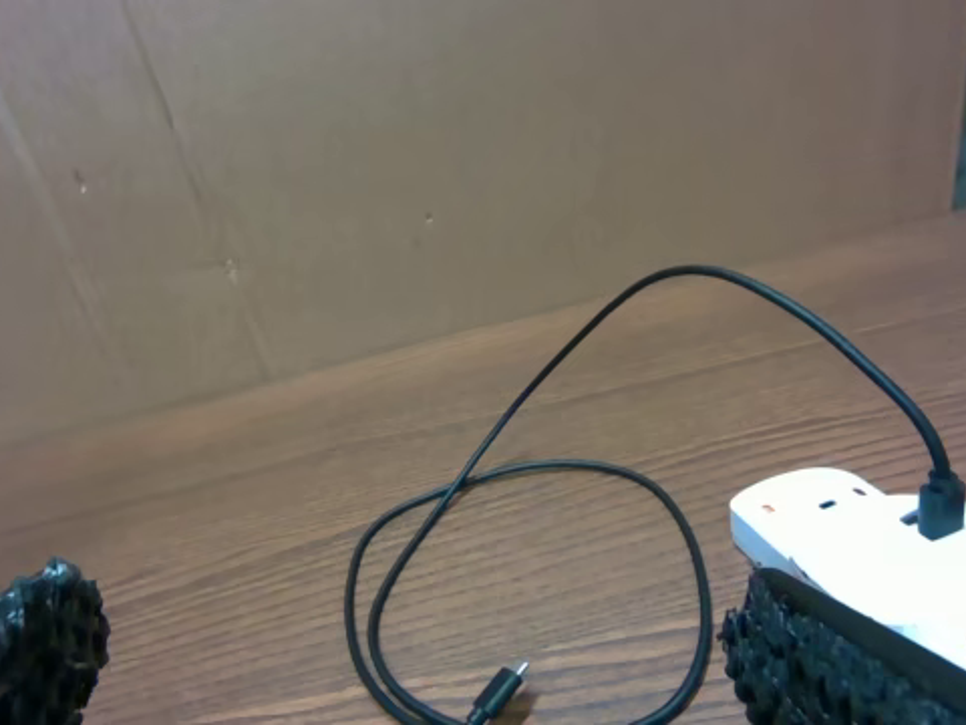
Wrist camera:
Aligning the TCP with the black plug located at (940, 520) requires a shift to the right.
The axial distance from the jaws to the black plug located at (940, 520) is 115 mm.
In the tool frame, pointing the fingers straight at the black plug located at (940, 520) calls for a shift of 182 mm right and 76 mm down.
